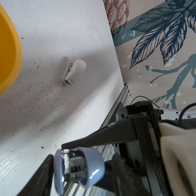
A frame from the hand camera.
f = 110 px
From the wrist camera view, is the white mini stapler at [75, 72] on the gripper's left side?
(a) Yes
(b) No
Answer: a
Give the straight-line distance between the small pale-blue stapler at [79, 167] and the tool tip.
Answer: 0.013 metres
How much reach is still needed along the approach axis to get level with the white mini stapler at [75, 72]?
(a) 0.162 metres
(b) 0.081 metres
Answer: a
